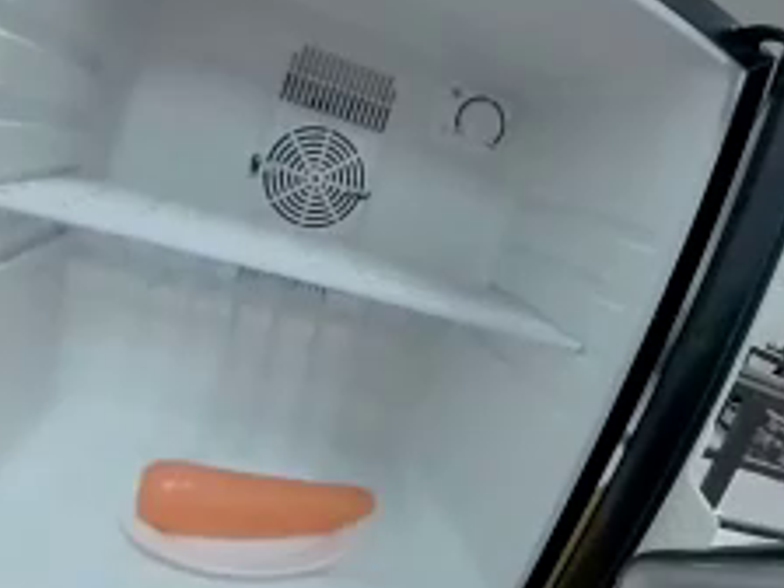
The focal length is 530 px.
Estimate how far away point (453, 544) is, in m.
0.422
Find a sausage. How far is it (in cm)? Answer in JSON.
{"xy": [180, 498], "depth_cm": 33.0}
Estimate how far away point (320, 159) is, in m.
0.411
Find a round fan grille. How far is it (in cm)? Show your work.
Location: (313, 169)
Opposite edges: (303, 126), (323, 226)
Span in pixels = √((323 − 303)² + (226 − 126)²) = 102 px
True span ≈ 8.3 cm
Distance = focal length × true span ÷ span in pixels = 530 × 8.3 ÷ 102 = 43.1 cm
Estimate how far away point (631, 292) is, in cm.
31.6
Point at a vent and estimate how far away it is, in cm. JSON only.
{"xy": [337, 89], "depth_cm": 39.8}
